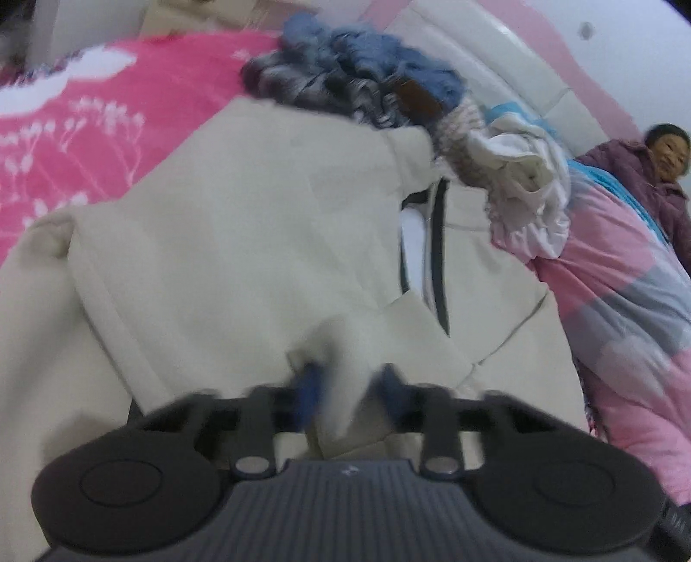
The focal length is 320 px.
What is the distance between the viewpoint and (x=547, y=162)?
0.362 m

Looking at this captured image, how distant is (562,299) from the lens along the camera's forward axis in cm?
42.9

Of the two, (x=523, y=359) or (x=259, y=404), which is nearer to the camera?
(x=259, y=404)

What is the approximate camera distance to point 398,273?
0.850ft

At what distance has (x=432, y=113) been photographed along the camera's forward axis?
1.191ft

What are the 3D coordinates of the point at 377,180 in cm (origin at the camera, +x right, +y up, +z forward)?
(2.7, 10.6, 28.2)

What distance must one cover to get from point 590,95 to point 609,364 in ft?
3.576

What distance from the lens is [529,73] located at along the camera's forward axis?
79.7cm

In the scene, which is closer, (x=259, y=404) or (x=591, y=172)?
(x=259, y=404)

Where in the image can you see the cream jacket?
(242, 241)

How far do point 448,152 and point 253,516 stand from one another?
45.7cm

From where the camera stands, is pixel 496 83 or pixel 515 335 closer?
pixel 515 335

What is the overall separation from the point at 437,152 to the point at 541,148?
0.159 meters

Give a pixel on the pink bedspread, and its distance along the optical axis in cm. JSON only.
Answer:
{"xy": [108, 108], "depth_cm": 17.8}

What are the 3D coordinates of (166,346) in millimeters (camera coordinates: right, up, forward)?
(-81, -22, 128)

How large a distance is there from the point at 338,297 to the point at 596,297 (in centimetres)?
41.5

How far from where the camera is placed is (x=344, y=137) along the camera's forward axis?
0.273 metres

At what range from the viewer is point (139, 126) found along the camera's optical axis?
0.190 m

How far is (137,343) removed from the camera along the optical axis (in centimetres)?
12.1
